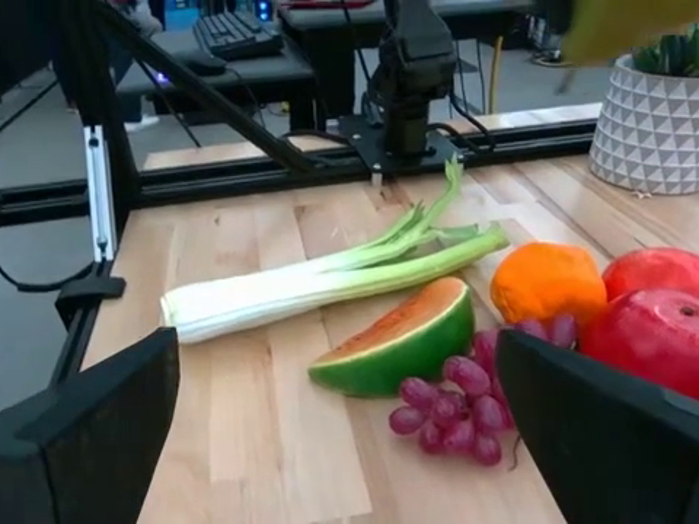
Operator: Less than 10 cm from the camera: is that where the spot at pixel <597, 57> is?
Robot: no
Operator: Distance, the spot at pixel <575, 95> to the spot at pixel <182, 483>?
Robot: Roughly 380.7 cm.
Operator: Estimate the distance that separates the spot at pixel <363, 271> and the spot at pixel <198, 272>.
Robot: That's roughly 16.3 cm.
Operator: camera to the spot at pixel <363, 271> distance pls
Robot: Close to 40.3 cm.
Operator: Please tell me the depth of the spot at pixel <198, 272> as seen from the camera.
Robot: Around 44.7 cm.
